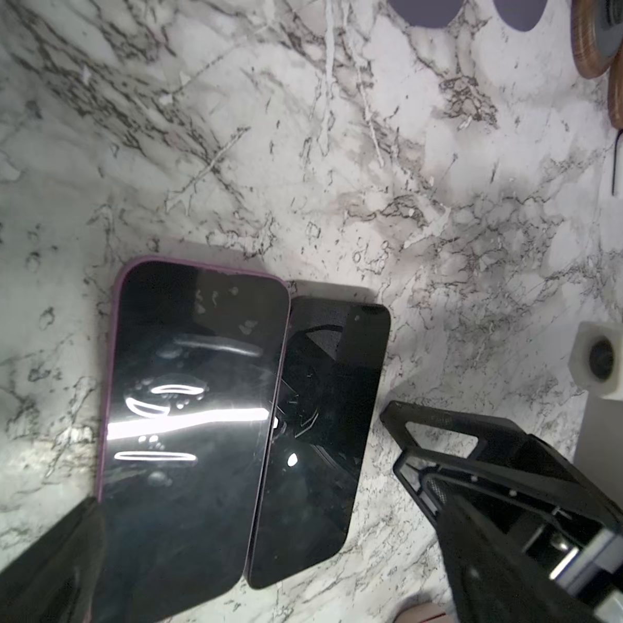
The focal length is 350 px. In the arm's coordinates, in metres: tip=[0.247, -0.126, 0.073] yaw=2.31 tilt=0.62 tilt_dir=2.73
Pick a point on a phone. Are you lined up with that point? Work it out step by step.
Phone: at (339, 334)
Where the gripper would land, going straight down: (190, 429)
Offset right in the picture ~ 0.079 m
Offset up in the picture ~ 0.026 m
Picture right, in the arm's axes = (cos(yaw), sin(yaw)) = (cos(2.31), sin(2.31)) = (-0.674, 0.739)
Picture up, in the arm's axes = (-sin(yaw), cos(yaw)) = (-0.739, -0.674)
Move = offset right * picture right + offset up * picture up = 0.079 * (-0.674, 0.739) + 0.026 * (-0.739, -0.674) = (-0.072, 0.041) m
Goal = tip + move = (0.247, -0.126) + (-0.072, 0.041) = (0.175, -0.085) m
Length of the move = sqrt((-0.072)**2 + 0.041**2) = 0.083 m
Lined up (within 0.02 m)? 0.083 >= 0.02, so no
